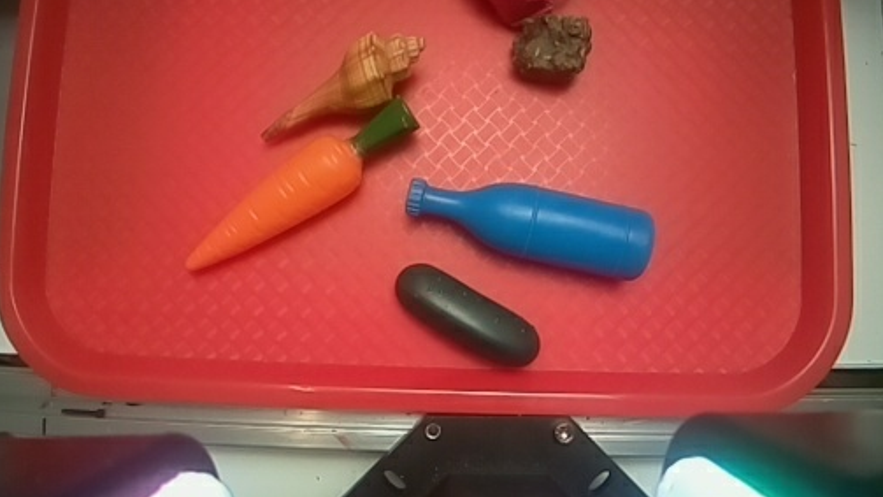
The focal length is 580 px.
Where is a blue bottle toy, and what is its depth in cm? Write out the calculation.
Position in the image: (531, 222)
Edge pixels: (407, 195), (652, 250)
Size in pixels = √((652 - 407)² + (250 - 195)²) = 251 px
Real size ≈ 11.1 cm
Distance = focal length × real size / size in pixels = 580 × 11.1 / 251 = 25.6 cm
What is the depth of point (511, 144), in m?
0.280
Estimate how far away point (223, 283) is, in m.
0.279
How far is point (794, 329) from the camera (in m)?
0.272
